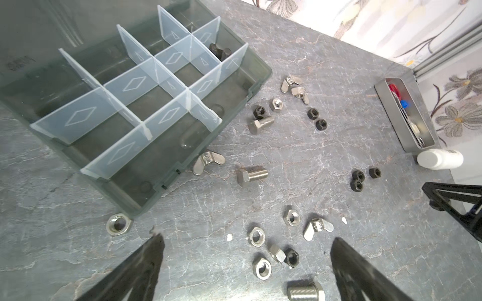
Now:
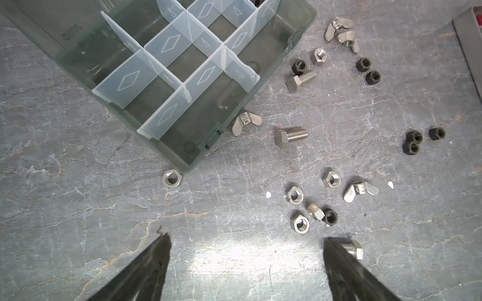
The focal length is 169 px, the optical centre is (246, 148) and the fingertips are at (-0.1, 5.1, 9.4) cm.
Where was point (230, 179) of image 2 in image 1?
[188, 222]
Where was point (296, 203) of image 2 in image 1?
[258, 245]
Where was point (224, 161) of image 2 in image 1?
[182, 202]
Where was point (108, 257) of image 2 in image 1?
out of view
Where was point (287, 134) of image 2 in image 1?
[248, 174]
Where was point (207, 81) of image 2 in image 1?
[170, 121]
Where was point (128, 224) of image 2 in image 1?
[49, 288]
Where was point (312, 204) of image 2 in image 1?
[274, 245]
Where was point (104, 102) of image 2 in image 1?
[44, 138]
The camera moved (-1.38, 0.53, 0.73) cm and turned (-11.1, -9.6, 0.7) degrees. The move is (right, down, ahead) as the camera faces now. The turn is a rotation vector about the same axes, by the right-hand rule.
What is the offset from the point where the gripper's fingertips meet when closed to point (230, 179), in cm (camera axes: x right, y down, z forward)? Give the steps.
Match in image 1: (188, 222)
Lens distortion: small
With the camera's turn undone = (188, 222) rotated by (11.1, 9.6, -0.7) degrees = (221, 184)
Parallax in x = 221 - 230 = -9 px, too small to triangulate
Estimated depth ≈ 25.2 cm
Right of the camera ≈ -2.4 cm
Down from the camera ≈ 4.4 cm
From the fingertips = (right, down, depth) - fingertips = (-2.4, 4.4, 25.2) - (-0.1, 5.1, 9.4) = (-2.3, -0.7, 15.8) cm
Would closing now pinch that exact spot? no
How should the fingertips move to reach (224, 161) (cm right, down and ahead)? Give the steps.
Match in image 1: (182, 202)
Lens distortion: small
With the camera's turn undone = (182, 202) rotated by (11.1, 9.6, -0.7) degrees = (215, 166)
Parallax in x = 215 - 224 = -9 px, too small to triangulate
Estimated depth ≈ 25.4 cm
Right of the camera = (x - centre x) · depth / focal length = (224 - 246) · 25.4 / 169 = -3.3 cm
Down from the camera = (y - centre y) · depth / focal length = (161 - 148) · 25.4 / 169 = 2.0 cm
From the fingertips = (right, down, depth) - fingertips = (-3.3, 2.0, 25.4) - (-0.1, 5.1, 9.4) = (-3.2, -3.1, 16.0) cm
Would closing now pinch that exact spot? no
